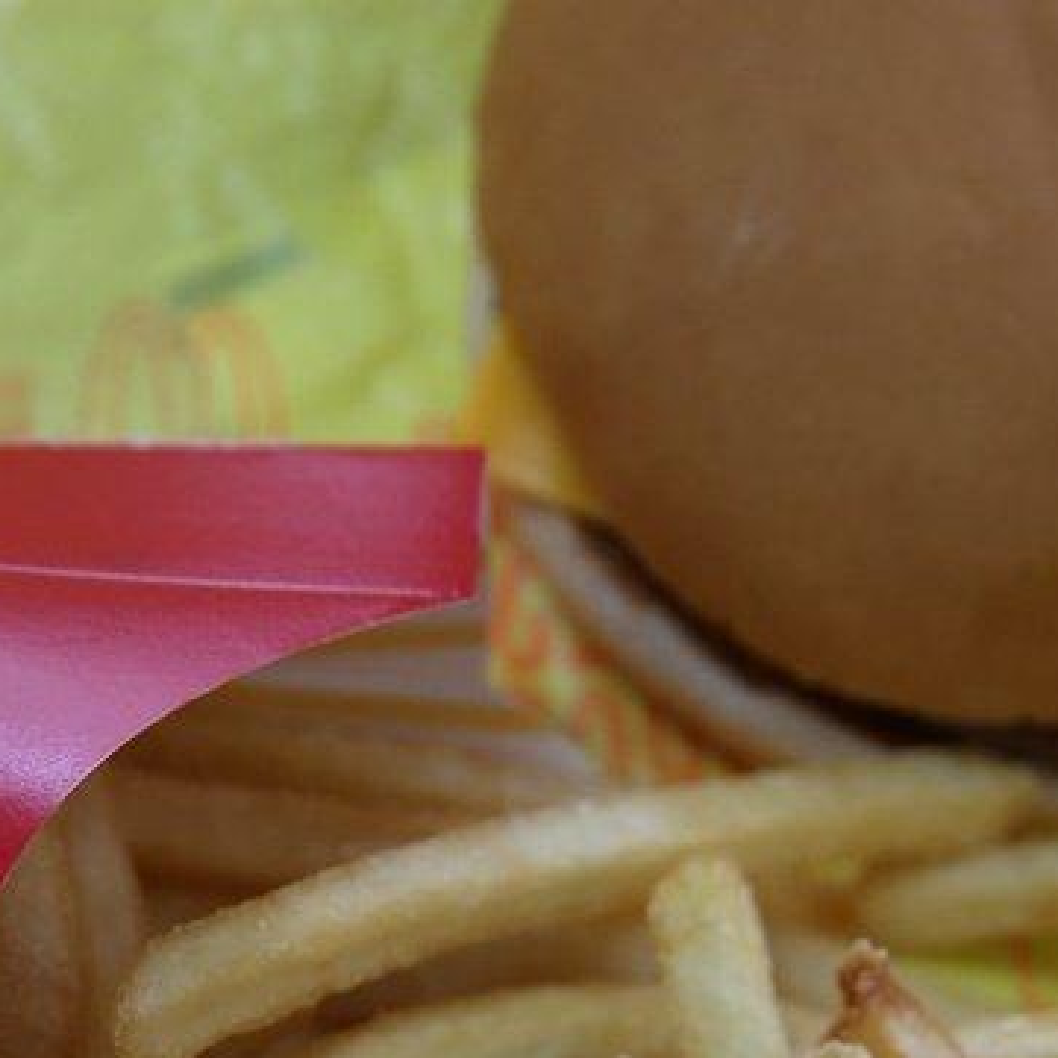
Query: Along whichever side is longest, how long is the fry seen at (533, 889)?
Result: Approx. 67mm.
Query: Tell me how wide the fry seen at (533, 889) is.
Result: Approx. 8mm.
